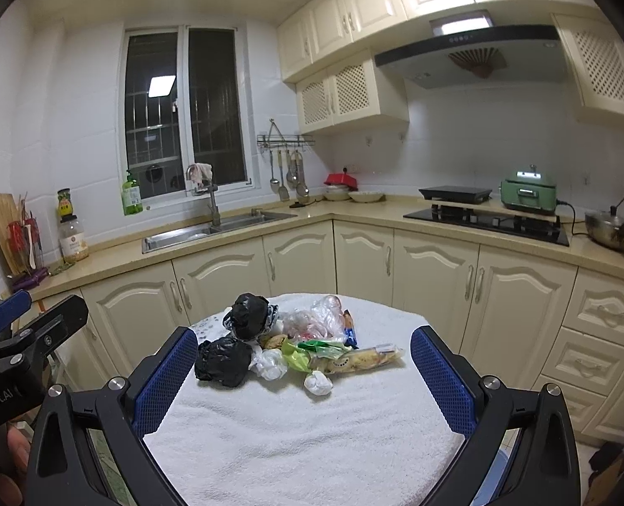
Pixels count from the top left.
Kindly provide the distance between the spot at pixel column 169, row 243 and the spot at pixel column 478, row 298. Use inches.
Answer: 50.8 in
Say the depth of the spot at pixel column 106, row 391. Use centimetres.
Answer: 5.5 cm
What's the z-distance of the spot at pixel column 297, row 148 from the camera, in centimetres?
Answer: 176.9 cm
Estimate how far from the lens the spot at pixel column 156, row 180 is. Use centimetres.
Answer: 132.4 cm
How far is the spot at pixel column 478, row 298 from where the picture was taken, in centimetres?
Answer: 80.7 cm
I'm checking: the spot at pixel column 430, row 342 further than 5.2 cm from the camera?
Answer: yep
